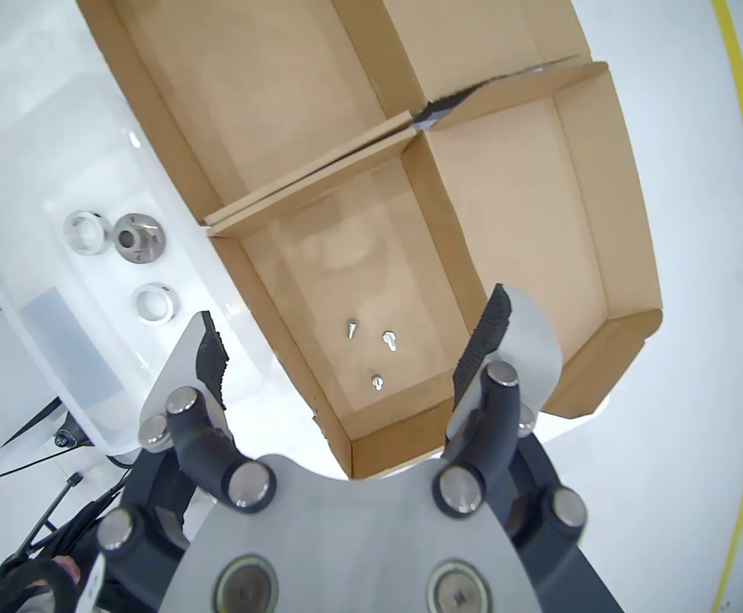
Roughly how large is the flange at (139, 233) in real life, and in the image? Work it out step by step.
Actual span: about 5.5 cm
Opposite edges: (139, 213), (139, 264)
Span in the image = 264 - 213 = 51 px
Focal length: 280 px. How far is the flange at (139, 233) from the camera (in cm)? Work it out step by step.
Distance from the camera = focal length * actual span / span in the image = 280 * 5.5 / 51 = 30.2 cm
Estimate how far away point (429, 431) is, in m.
0.334
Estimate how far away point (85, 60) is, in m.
0.267
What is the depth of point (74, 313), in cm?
32.7
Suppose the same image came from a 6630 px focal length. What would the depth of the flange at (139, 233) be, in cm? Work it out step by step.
Distance from the camera = focal length * actual span / span in the image = 6630 * 5.5 / 51 = 715.0 cm
